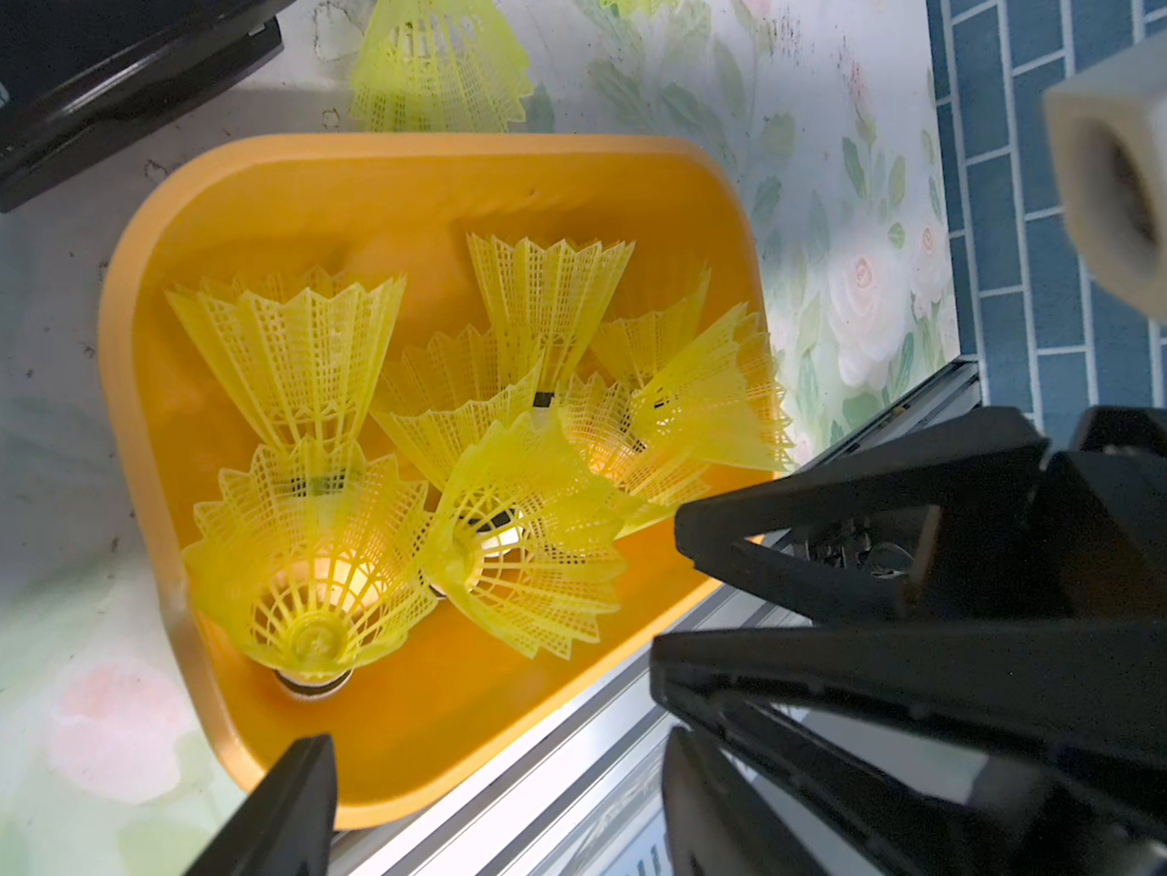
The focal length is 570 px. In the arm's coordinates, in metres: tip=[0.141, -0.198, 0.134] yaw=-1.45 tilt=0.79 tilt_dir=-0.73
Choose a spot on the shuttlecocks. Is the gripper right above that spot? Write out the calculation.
Shuttlecocks: at (310, 605)
Where the gripper would land: (331, 618)
Gap right in the picture: about -0.006 m
Gap up in the picture: about 0.004 m
Picture right, in the arm's axes = (cos(yaw), sin(yaw)) = (cos(-1.45), sin(-1.45)) = (0.121, -0.993)
Picture up, in the arm's axes = (-sin(yaw), cos(yaw)) = (0.993, 0.121)
Move = gap right * picture right + gap up * picture up = -0.006 * (0.121, -0.993) + 0.004 * (0.993, 0.121) = (0.003, 0.006) m
Target = tip + move = (0.141, -0.198) + (0.003, 0.006) = (0.144, -0.192) m
Length of the move = sqrt(0.003^2 + 0.006^2) = 0.007 m
Lined up (within 0.02 m)? 0.007 < 0.02, so yes
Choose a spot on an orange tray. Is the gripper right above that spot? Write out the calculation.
Orange tray: at (405, 157)
Where the gripper would land: (331, 618)
Gap right in the picture: about 0.013 m
Gap up in the picture: about 0.116 m
Picture right, in the arm's axes = (cos(yaw), sin(yaw)) = (cos(-1.45), sin(-1.45)) = (0.121, -0.993)
Picture up, in the arm's axes = (-sin(yaw), cos(yaw)) = (0.993, 0.121)
Move = gap right * picture right + gap up * picture up = 0.013 * (0.121, -0.993) + 0.116 * (0.993, 0.121) = (0.117, 0.001) m
Target = tip + move = (0.141, -0.198) + (0.117, 0.001) = (0.258, -0.197) m
Length of the move = sqrt(0.117^2 + 0.001^2) = 0.117 m
Lined up (within 0.02 m)? 0.117 >= 0.02, so no
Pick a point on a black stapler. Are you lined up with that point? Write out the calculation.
Black stapler: at (101, 23)
Where the gripper would land: (331, 618)
Gap right in the picture: about -0.052 m
Gap up in the picture: about 0.140 m
Picture right, in the arm's axes = (cos(yaw), sin(yaw)) = (cos(-1.45), sin(-1.45)) = (0.121, -0.993)
Picture up, in the arm's axes = (-sin(yaw), cos(yaw)) = (0.993, 0.121)
Move = gap right * picture right + gap up * picture up = -0.052 * (0.121, -0.993) + 0.140 * (0.993, 0.121) = (0.133, 0.069) m
Target = tip + move = (0.141, -0.198) + (0.133, 0.069) = (0.274, -0.129) m
Length of the move = sqrt(0.133^2 + 0.069^2) = 0.150 m
Lined up (within 0.02 m)? 0.150 >= 0.02, so no
